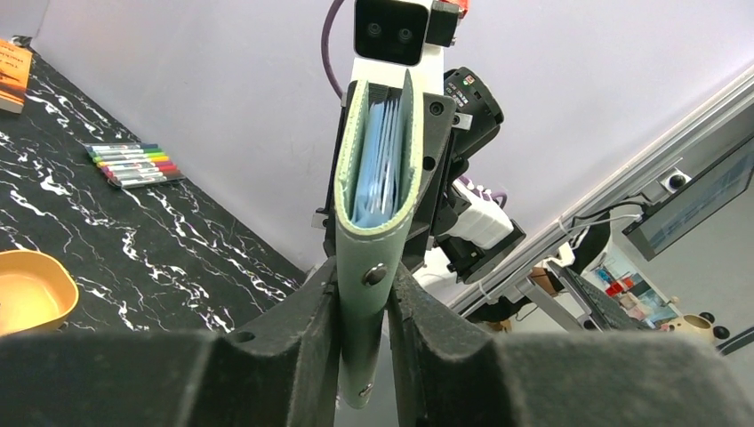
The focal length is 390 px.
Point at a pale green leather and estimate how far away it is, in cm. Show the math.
Position in the image: (367, 246)
Edges: (336, 232), (404, 242)
Size in the image = sqrt((404 - 336)**2 + (242 - 232)**2) = 69 px
Actual size ~ 1.7 cm
Depth = focal length * actual size / size in the image = 390 * 1.7 / 69 = 9.6 cm
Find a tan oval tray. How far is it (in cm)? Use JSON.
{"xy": [37, 285], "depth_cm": 46.2}
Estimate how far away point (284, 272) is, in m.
0.814
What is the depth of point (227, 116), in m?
0.774
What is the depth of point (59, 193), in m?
0.578
